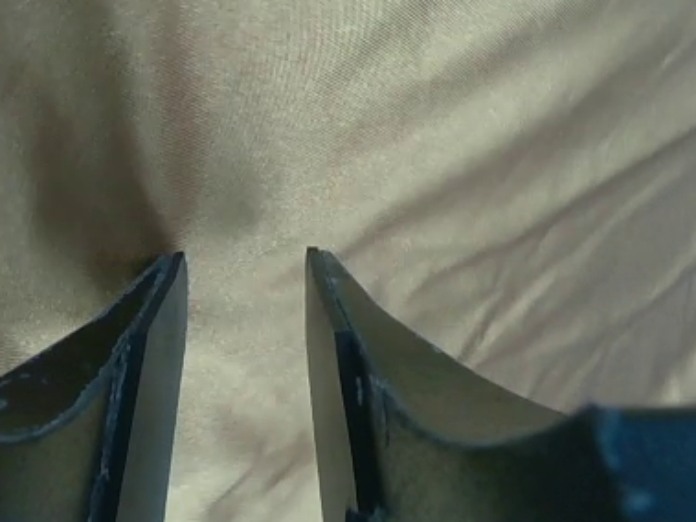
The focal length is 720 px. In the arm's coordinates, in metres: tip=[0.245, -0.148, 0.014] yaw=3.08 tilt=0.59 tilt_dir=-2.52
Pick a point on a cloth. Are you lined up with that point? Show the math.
Cloth: pixel (24, 17)
Spot straight below the gripper: (221, 248)
Error right in the picture ≈ -0.035 m
Error up in the picture ≈ 0.056 m
Picture right, in the arm's axes = (cos(yaw), sin(yaw)) = (cos(3.08), sin(3.08)) = (-0.998, 0.062)
Picture up, in the arm's axes = (-sin(yaw), cos(yaw)) = (-0.062, -0.998)
Move = error right * picture right + error up * picture up = -0.035 * (-0.998, 0.062) + 0.056 * (-0.062, -0.998) = (0.031, -0.058) m
New position = tip + move = (0.245, -0.148) + (0.031, -0.058) = (0.276, -0.206) m
Length of the move = sqrt(0.031^2 + (-0.058)^2) = 0.066 m
Lined up (within 0.02 m)? 0.066 >= 0.02, so no
